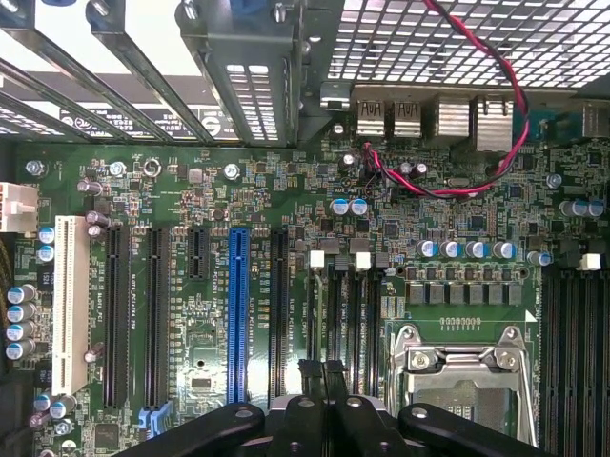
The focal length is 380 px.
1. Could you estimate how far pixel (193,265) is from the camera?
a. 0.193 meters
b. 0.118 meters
a. 0.193 meters
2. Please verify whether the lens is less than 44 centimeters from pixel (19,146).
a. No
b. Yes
b. Yes
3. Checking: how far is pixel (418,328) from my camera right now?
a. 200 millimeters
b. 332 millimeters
a. 200 millimeters
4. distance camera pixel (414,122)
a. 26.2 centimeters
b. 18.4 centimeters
b. 18.4 centimeters
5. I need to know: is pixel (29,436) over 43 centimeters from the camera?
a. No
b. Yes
a. No
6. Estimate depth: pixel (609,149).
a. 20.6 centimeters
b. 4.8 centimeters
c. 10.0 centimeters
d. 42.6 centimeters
a. 20.6 centimeters
